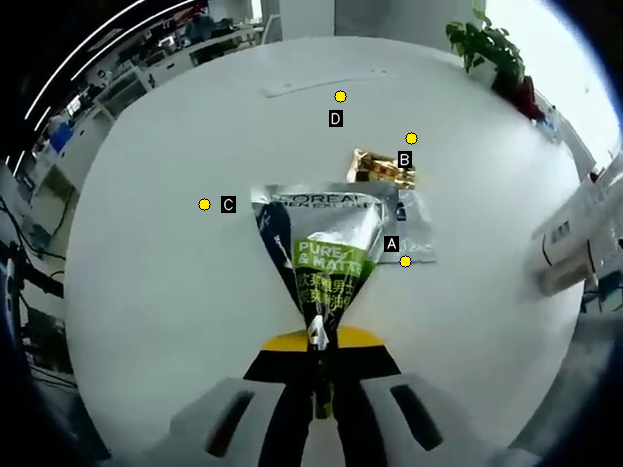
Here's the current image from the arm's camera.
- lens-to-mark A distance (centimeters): 14
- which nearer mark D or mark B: mark B
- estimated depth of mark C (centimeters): 17
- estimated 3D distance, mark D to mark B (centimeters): 13
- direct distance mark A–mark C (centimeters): 18
